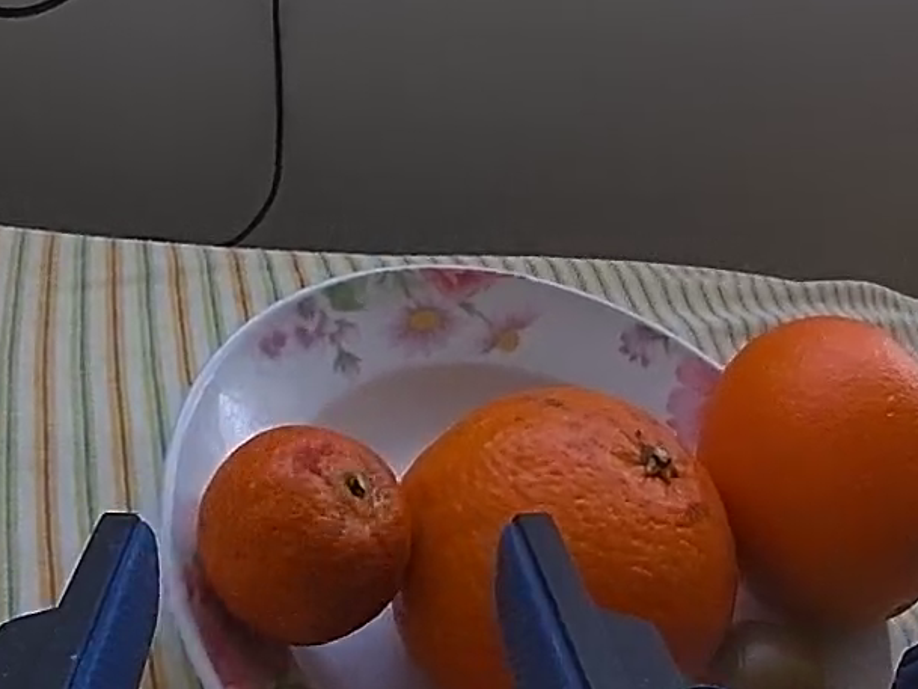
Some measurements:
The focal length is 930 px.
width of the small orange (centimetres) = 3.7
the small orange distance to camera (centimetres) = 14.6
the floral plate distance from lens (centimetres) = 24.0
